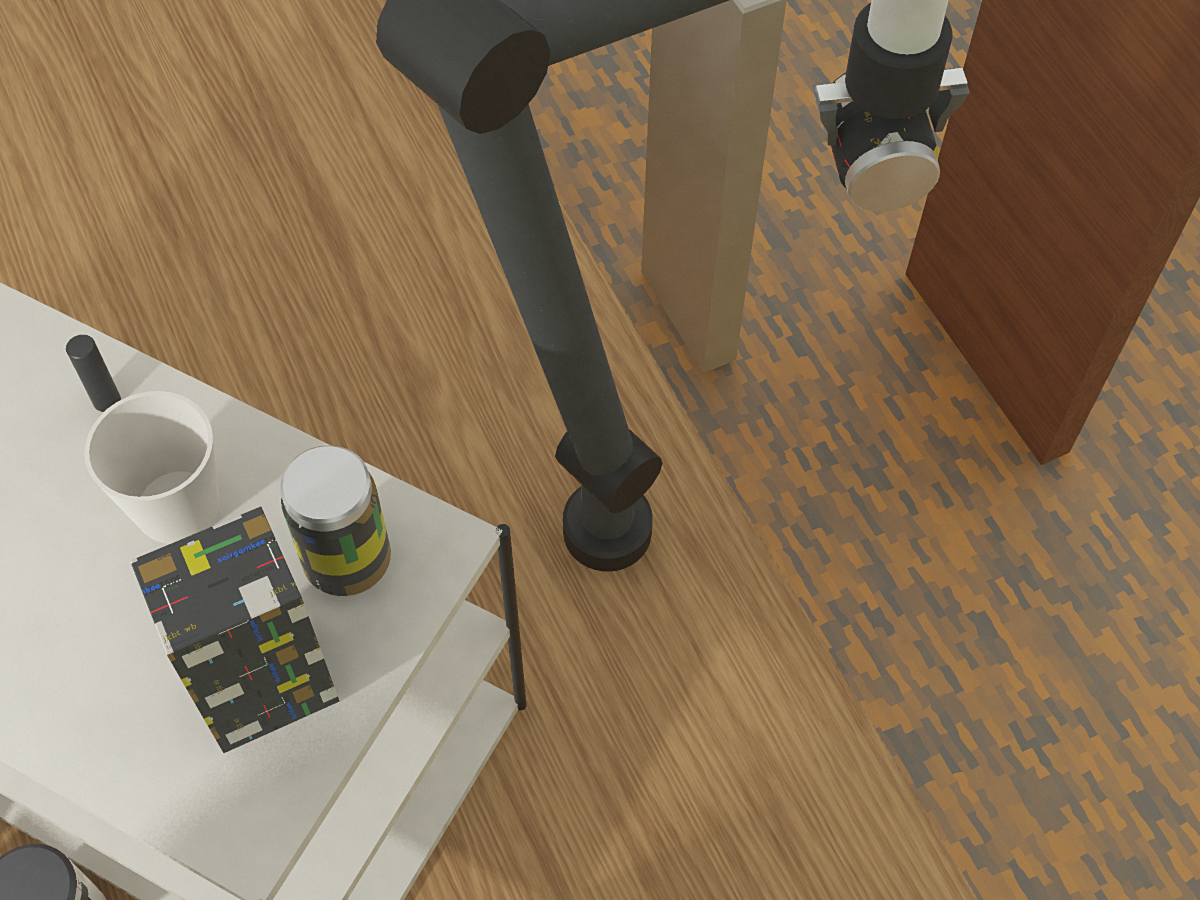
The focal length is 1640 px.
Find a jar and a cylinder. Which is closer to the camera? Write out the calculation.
Jar: pixel (335, 520), depth ≈ 102.8 cm
Cylinder: pixel (92, 372), depth ≈ 114.9 cm
Compare the depths: 102.8 < 114.9
Answer: jar
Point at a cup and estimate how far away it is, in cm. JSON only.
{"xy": [156, 463], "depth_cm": 115.2}
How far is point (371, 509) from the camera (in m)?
1.05
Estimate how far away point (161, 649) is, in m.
1.10
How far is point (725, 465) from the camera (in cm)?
255.6
